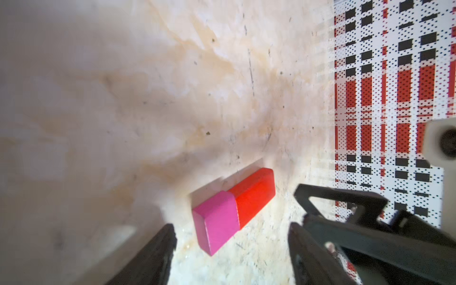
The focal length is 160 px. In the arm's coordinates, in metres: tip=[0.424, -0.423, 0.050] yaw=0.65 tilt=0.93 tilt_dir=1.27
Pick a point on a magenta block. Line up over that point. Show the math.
Magenta block: at (216, 219)
Spot straight below the gripper: (210, 221)
Offset right in the picture ~ 0.005 m
Offset up in the picture ~ 0.000 m
Picture right, in the arm's axes = (cos(yaw), sin(yaw)) = (cos(0.65), sin(0.65)) = (0.796, 0.605)
Picture up, in the arm's axes = (-sin(yaw), cos(yaw)) = (-0.605, 0.796)
Move = offset right * picture right + offset up * picture up = 0.005 * (0.796, 0.605) + 0.000 * (-0.605, 0.796) = (0.004, 0.003) m
Goal = tip + move = (0.424, -0.423) + (0.004, 0.003) = (0.428, -0.420) m
Distance to move = sqrt(0.004**2 + 0.003**2) = 0.005 m
Already lined up (within 0.02 m)? 0.005 < 0.02, so yes
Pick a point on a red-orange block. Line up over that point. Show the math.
Red-orange block: at (254, 192)
Spot straight below the gripper: (210, 221)
Offset right in the picture ~ 0.050 m
Offset up in the picture ~ 0.008 m
Picture right, in the arm's axes = (cos(yaw), sin(yaw)) = (cos(0.65), sin(0.65)) = (0.796, 0.605)
Picture up, in the arm's axes = (-sin(yaw), cos(yaw)) = (-0.605, 0.796)
Move = offset right * picture right + offset up * picture up = 0.050 * (0.796, 0.605) + 0.008 * (-0.605, 0.796) = (0.035, 0.037) m
Goal = tip + move = (0.424, -0.423) + (0.035, 0.037) = (0.459, -0.386) m
Distance to move = sqrt(0.035**2 + 0.037**2) = 0.051 m
Already lined up (within 0.02 m)? 0.051 >= 0.02, so no
